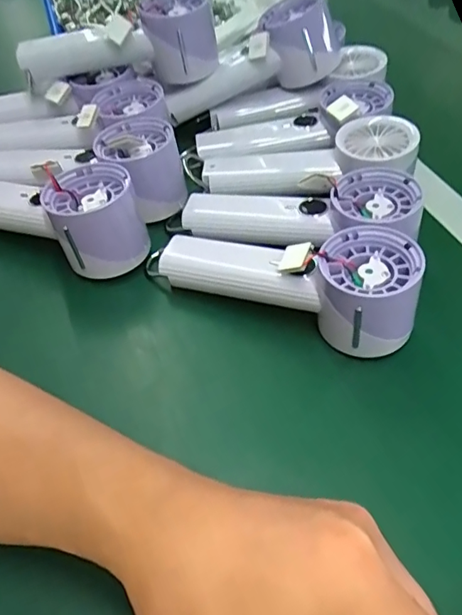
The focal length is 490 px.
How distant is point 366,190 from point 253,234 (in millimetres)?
89

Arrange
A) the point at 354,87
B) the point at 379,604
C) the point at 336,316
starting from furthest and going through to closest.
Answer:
the point at 354,87 → the point at 336,316 → the point at 379,604

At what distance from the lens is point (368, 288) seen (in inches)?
11.69

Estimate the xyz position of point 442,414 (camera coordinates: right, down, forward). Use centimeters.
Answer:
(14.1, 7.1, 32.6)

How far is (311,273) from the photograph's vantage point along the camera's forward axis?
316 mm

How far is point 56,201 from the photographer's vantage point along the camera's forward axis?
0.342m

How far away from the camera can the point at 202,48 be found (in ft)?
1.445

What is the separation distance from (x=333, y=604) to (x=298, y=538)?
22 millimetres

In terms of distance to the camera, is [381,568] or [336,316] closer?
[381,568]

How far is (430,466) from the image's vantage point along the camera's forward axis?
1.071 ft

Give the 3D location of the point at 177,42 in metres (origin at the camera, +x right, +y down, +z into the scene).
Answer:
(-0.045, -0.225, 0.418)

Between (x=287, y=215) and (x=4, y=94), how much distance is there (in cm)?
30.4

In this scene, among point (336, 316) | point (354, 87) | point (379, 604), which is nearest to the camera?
point (379, 604)

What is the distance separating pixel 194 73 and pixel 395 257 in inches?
10.50

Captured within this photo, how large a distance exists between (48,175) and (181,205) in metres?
0.100

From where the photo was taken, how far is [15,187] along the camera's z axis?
386mm

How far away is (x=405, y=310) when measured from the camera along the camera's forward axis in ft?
0.982

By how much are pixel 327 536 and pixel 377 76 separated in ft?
1.383

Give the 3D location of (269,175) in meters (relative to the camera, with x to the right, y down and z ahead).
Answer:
(0.031, -0.108, 0.400)

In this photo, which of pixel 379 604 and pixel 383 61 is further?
pixel 383 61

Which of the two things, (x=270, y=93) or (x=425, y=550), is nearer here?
(x=425, y=550)

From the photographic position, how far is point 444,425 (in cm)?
32.6

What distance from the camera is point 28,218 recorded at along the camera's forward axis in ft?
1.188
